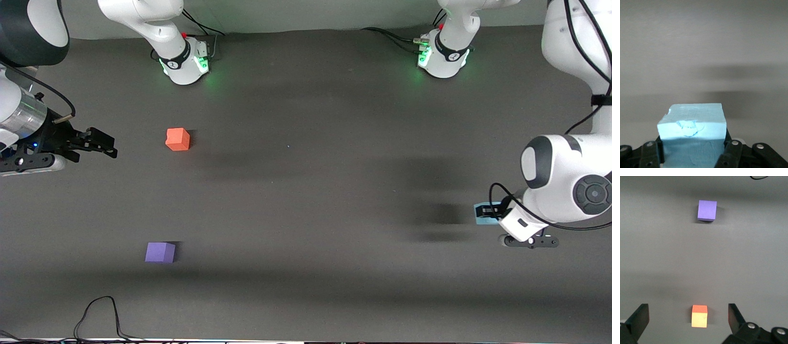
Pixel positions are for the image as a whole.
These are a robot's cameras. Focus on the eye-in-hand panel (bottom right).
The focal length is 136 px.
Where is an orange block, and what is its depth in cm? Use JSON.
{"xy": [700, 316], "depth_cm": 52.7}
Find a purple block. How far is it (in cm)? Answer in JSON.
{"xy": [707, 210], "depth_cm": 46.4}
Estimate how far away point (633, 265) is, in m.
0.57
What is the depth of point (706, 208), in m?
0.46
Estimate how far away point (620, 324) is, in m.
0.11
